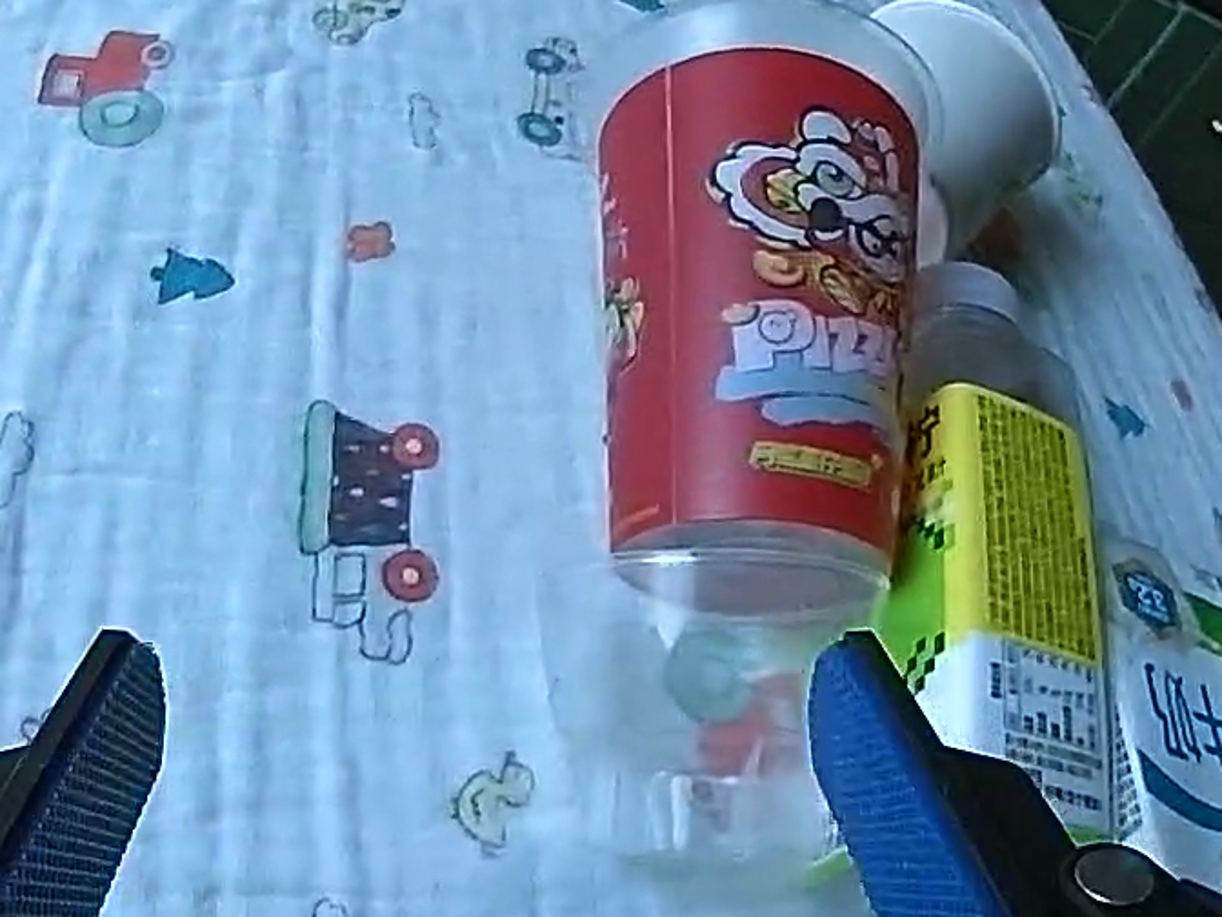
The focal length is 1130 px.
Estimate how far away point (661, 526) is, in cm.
20.4
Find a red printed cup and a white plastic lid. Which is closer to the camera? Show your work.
Red printed cup: pixel (759, 150), depth ≈ 22.3 cm
White plastic lid: pixel (951, 281), depth ≈ 26.4 cm
Comparison: 22.3 < 26.4
Closer to the camera: red printed cup
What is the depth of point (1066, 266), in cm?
36.8
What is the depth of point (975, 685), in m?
0.182
